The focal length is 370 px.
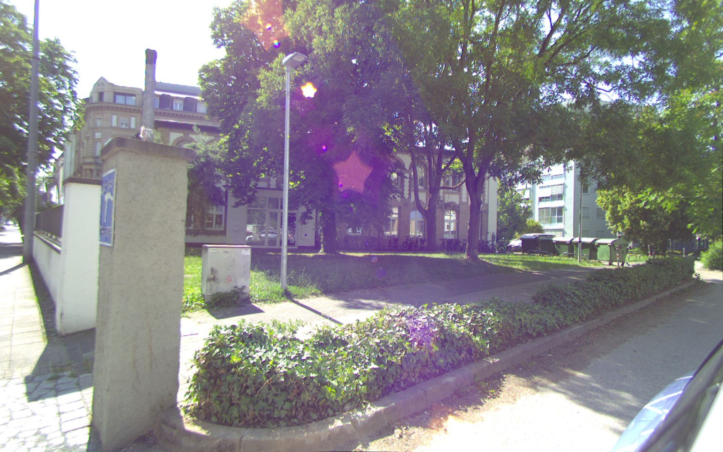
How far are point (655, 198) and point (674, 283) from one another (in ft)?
46.4

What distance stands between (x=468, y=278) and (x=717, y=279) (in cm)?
1217

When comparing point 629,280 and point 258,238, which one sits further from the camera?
point 258,238

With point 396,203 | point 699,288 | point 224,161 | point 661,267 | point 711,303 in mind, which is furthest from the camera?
point 396,203

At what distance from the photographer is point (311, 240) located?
24635 mm

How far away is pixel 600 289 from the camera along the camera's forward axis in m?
6.74

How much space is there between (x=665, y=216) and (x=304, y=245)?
1229 inches

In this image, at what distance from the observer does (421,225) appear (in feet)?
97.2

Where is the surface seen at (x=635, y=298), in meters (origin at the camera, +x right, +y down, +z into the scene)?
(6.04, 1.60, 8.10)

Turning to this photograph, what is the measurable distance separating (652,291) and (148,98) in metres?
11.1

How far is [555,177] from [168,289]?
57147 mm

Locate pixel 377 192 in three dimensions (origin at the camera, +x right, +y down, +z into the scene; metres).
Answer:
(0.79, -1.07, 14.35)

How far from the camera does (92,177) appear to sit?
4631 centimetres

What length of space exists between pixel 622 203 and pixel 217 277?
130 feet

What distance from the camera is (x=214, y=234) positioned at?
79.1 ft

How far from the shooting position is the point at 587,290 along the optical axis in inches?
260

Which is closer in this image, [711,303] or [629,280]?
[629,280]

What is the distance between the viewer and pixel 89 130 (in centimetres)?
4795

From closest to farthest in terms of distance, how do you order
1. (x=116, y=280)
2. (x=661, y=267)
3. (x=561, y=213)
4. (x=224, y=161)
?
(x=116, y=280), (x=661, y=267), (x=224, y=161), (x=561, y=213)

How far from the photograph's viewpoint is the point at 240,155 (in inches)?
843

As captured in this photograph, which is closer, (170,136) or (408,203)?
(170,136)

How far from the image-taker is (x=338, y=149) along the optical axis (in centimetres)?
1119

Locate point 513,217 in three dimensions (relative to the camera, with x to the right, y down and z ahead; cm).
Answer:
(1834, -45, 4382)
